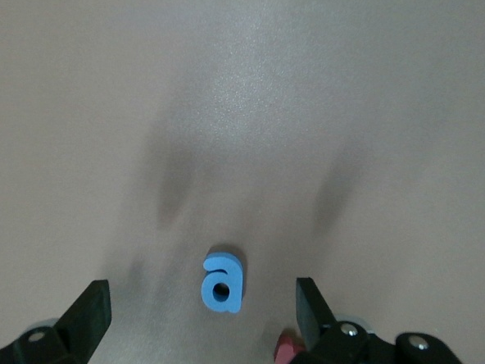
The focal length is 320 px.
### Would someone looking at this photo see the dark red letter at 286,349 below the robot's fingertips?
yes

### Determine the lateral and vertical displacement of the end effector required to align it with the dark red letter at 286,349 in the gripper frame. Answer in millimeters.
46 millimeters to the right, 46 millimeters down

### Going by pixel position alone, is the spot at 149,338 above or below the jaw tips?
below

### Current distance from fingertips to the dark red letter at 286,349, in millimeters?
66 millimeters

